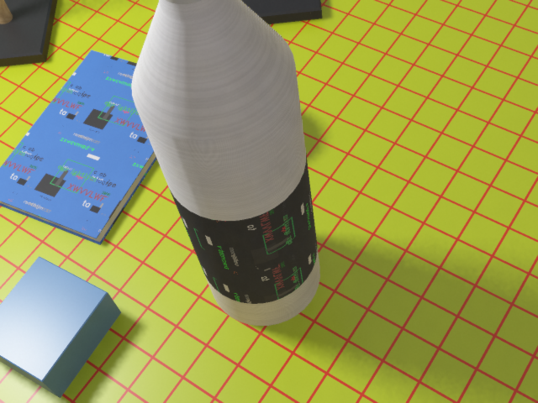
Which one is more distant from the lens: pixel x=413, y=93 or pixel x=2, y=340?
pixel x=413, y=93
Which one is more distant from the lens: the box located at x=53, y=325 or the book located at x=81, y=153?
book
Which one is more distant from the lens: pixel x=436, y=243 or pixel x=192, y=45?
pixel x=436, y=243
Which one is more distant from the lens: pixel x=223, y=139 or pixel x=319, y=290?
pixel x=319, y=290
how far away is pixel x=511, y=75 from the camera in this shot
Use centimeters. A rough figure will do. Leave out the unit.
66
